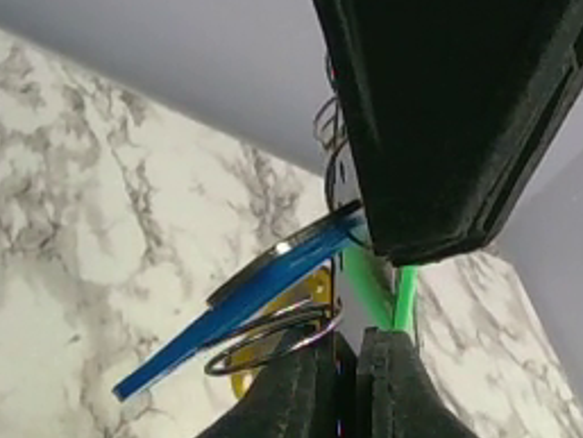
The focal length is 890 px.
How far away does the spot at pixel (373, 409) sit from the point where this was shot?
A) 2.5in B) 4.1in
B)
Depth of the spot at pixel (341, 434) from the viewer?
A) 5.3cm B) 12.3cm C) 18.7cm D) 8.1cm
B)
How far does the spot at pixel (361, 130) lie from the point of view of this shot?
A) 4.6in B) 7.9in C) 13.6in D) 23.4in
A)
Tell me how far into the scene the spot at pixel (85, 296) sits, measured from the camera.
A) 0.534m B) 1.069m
A)
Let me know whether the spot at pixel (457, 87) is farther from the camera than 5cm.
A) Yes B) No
A)
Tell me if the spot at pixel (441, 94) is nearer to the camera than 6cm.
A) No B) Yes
A)
